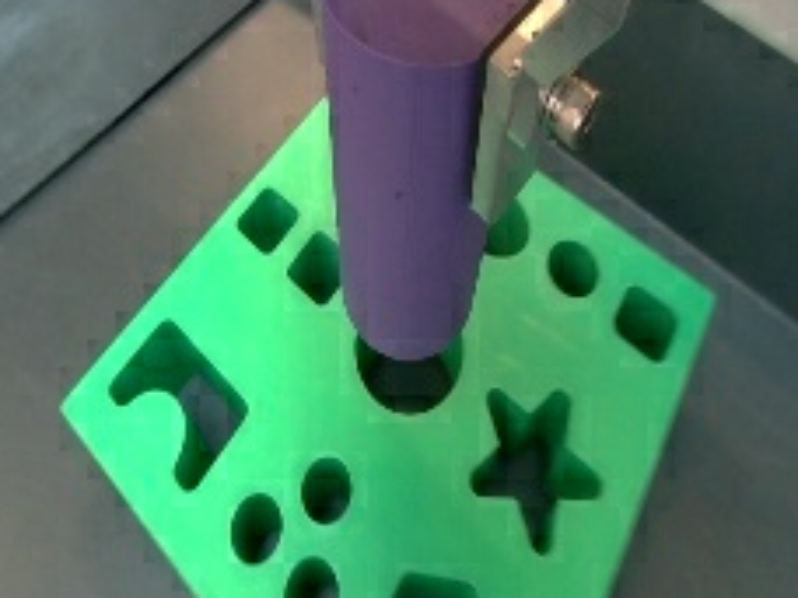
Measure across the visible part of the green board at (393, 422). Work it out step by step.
Real size ~ 24.0 cm
Edge pixels: (130, 326), (639, 512)
Size in the image = sqrt((639 - 130)**2 + (512 - 326)**2) = 542 px
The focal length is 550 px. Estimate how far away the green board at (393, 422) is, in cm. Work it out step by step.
Distance from the camera = focal length * real size / size in the image = 550 * 24.0 / 542 = 24.4 cm
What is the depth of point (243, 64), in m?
0.43
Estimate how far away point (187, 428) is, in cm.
24.5
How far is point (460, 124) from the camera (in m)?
0.12
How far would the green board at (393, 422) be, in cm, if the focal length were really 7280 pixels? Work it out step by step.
Distance from the camera = focal length * real size / size in the image = 7280 * 24.0 / 542 = 322.4 cm
